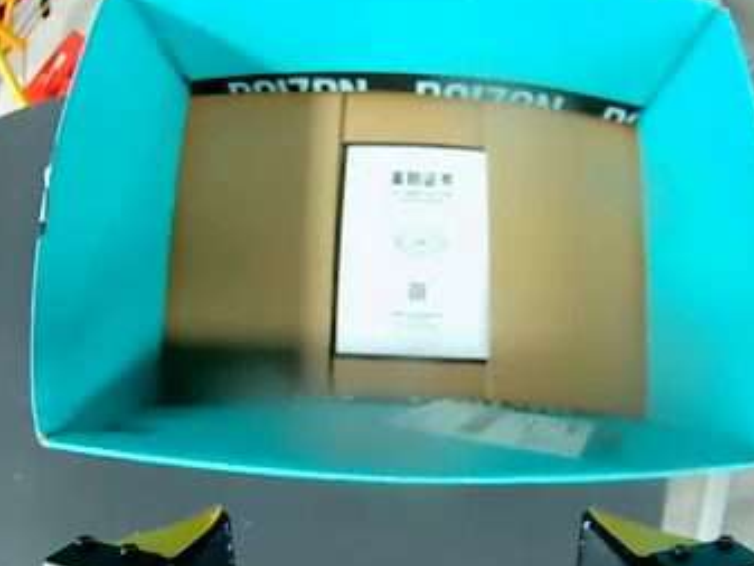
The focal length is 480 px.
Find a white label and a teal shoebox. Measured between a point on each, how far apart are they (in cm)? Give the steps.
White label: pixel (410, 247), depth ≈ 34.7 cm
Teal shoebox: pixel (95, 224), depth ≈ 23.4 cm
Offset in the image plane ≈ 19.2 cm
Depth offset = 34.7 - 23.4 = 11.3 cm
Total distance = √(offset in the image plane² + depth offset²) = √(19.2² + 11.3²) = 22.3 cm
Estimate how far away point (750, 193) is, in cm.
21.3
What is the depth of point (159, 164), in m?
0.305
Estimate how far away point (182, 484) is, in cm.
34.8
